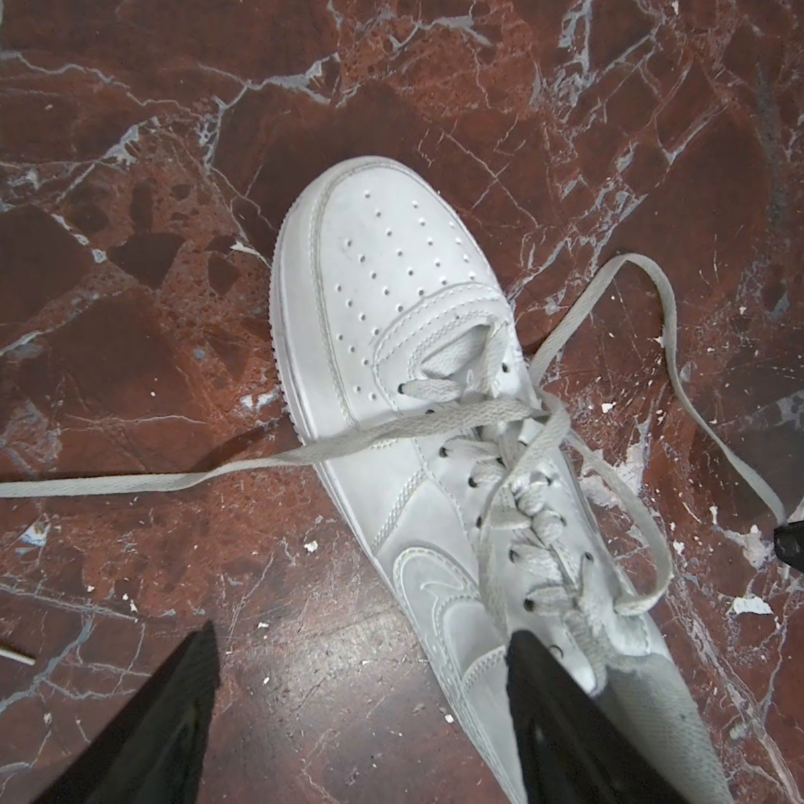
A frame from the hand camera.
How far is the sneaker seen at (432,428) from the fingertips, broken down into sideways, up-down and forward-back? (in cm) Number only. Count right and up and forward as positive. (2.6, 1.0, 7.4)
